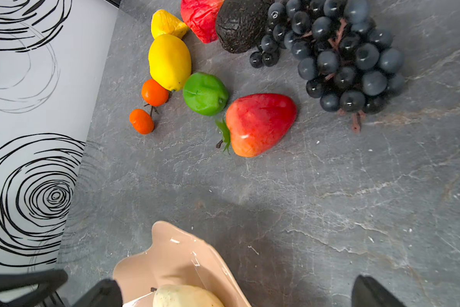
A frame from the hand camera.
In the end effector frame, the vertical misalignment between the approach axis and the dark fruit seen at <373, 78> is 4.0 cm up.
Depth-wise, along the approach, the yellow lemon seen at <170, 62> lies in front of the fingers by 32.0 cm.
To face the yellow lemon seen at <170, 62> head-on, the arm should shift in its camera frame up.
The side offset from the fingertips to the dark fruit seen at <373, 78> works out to 10.6 cm to the right.
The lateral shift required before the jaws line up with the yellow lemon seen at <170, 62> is 8.9 cm to the left.
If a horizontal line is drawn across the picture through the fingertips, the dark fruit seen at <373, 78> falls above it.
